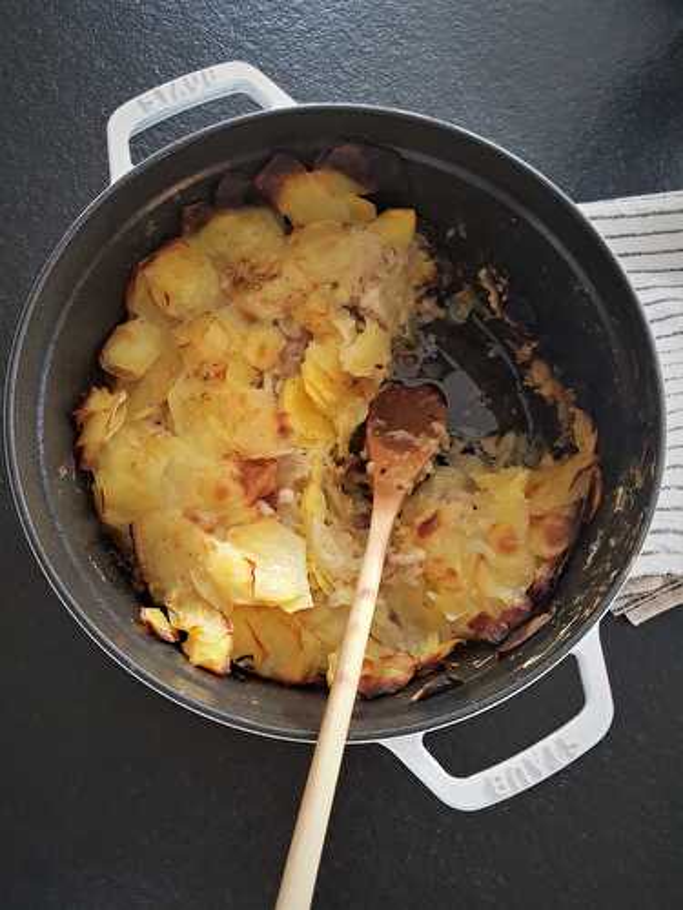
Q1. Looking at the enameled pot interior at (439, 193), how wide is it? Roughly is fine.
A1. ~27 cm

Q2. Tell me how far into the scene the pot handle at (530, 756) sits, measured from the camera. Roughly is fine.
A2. ~64 cm

